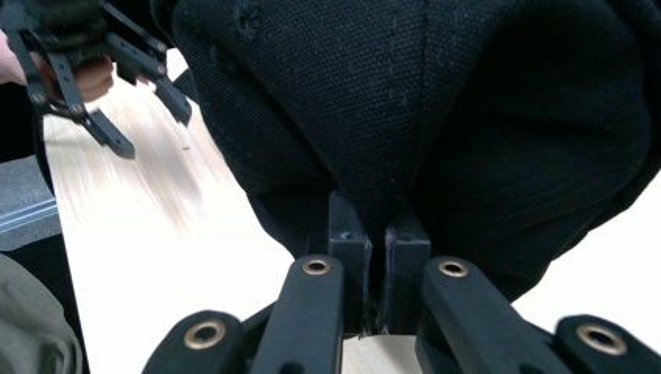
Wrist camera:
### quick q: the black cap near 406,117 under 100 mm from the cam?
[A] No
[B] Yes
B

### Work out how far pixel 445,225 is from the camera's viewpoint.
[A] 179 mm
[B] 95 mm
B

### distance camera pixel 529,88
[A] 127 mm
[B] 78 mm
B

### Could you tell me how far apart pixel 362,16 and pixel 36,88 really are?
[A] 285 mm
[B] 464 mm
A

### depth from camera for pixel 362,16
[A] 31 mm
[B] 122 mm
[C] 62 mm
C

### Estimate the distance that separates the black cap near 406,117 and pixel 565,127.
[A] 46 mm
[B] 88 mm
A

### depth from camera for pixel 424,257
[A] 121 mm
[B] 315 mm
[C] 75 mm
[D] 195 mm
C

